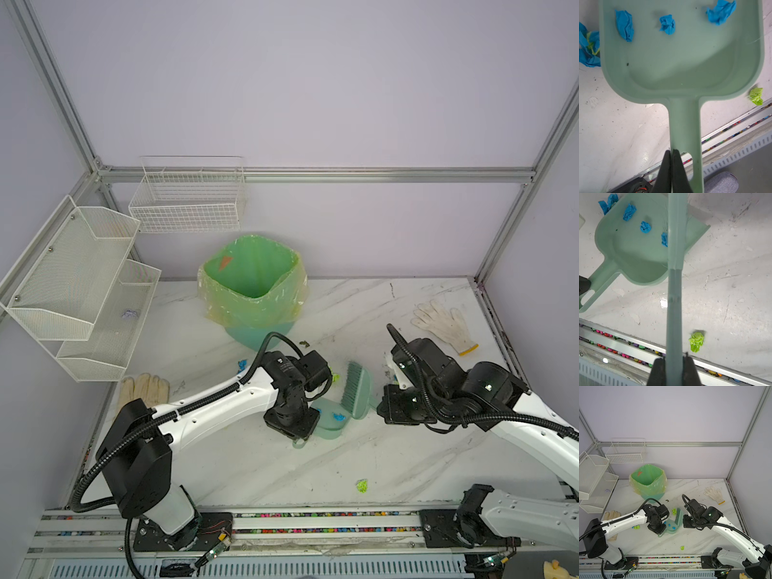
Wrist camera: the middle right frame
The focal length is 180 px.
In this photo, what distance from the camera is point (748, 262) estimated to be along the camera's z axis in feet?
0.851

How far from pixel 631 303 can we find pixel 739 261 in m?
0.210

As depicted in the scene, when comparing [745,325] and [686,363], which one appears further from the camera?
[745,325]

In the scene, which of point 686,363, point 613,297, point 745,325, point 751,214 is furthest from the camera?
point 613,297

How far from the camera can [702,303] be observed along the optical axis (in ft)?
0.980

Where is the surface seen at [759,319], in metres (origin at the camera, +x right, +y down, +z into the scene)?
(0.125, 0.040, 0.273)

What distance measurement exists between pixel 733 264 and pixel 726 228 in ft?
0.167

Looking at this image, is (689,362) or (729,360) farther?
(729,360)

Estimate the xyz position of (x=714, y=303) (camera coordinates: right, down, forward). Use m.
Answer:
(0.062, 0.018, 0.292)

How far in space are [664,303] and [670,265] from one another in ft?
0.753

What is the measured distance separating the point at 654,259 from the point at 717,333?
152 millimetres

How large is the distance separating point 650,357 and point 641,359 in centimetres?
2.3

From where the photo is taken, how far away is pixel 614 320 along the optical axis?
0.373 metres

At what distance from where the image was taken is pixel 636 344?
0.376 metres

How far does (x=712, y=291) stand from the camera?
28.9cm

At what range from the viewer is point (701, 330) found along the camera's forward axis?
31.0 cm

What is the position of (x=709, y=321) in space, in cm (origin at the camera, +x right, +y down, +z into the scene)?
(5.5, 4.7, 30.2)

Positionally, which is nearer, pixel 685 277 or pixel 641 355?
pixel 685 277

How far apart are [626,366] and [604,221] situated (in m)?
0.276

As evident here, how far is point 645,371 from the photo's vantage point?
0.378m

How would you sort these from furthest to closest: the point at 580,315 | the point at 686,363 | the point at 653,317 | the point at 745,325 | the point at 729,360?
the point at 580,315, the point at 653,317, the point at 729,360, the point at 745,325, the point at 686,363

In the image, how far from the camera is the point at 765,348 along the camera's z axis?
0.280 metres

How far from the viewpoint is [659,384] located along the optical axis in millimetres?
79
